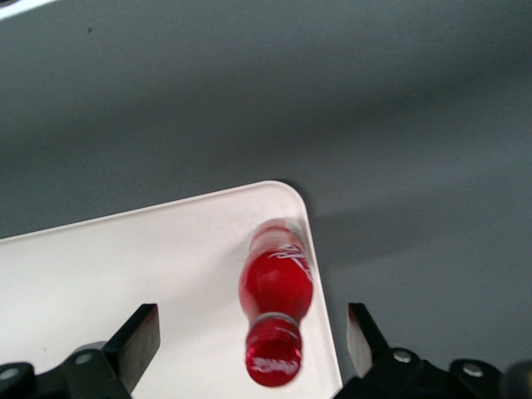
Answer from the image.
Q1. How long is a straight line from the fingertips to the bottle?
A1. 4.5 cm

